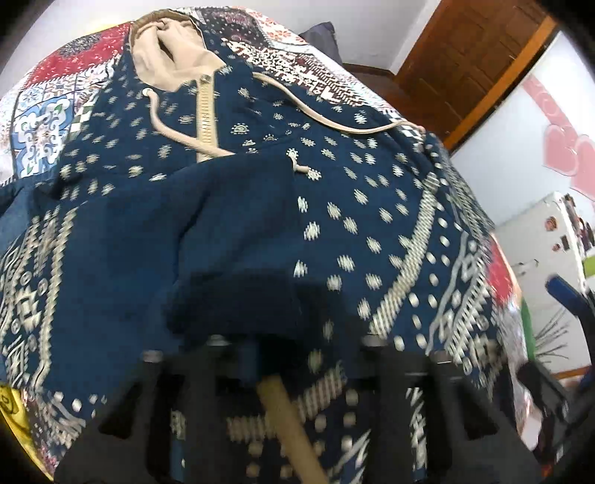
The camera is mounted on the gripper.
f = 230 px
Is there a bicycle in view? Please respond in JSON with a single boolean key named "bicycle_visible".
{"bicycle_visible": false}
Which one is more distant from the lens: the spot at (436, 110) or the dark sleeve cuff @ (234, 305)? Tell me briefly.
The spot at (436, 110) is farther.
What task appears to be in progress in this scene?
A garment appears to be being folded.
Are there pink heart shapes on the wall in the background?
Yes, pink heart shapes are visible on the wall.
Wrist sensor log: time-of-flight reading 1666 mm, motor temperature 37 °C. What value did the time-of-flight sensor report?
1666 mm
